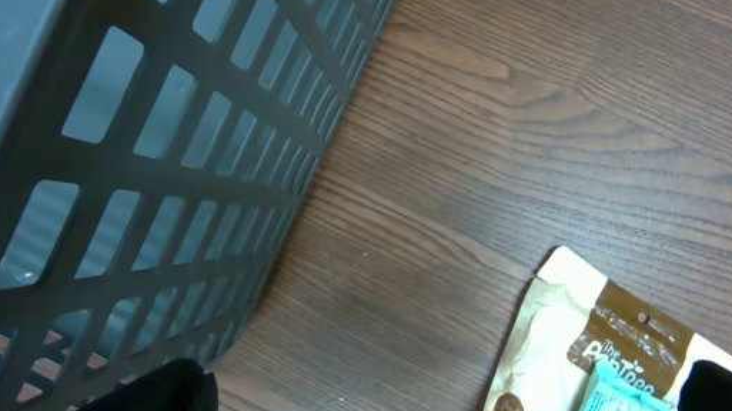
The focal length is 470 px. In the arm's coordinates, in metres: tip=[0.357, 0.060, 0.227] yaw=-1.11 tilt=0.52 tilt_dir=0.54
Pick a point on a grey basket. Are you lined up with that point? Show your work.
Grey basket: at (126, 264)
Spot straight below the gripper: (445, 291)
Error right in the image: about -0.102 m
Error up in the image: about 0.023 m
Image right, in the arm's axes = (cos(yaw), sin(yaw)) = (cos(-1.11), sin(-1.11)) = (0.445, -0.896)
Image up, in the arm's axes = (-sin(yaw), cos(yaw)) = (0.896, 0.445)
Move = error right * image right + error up * image up = -0.102 * (0.445, -0.896) + 0.023 * (0.896, 0.445) = (-0.025, 0.102) m
Target = tip + move = (0.357, 0.060) + (-0.025, 0.102) = (0.332, 0.162) m
Length of the move = sqrt((-0.025)^2 + 0.102^2) = 0.105 m
Lined up (within 0.02 m)? 0.105 >= 0.02, so no
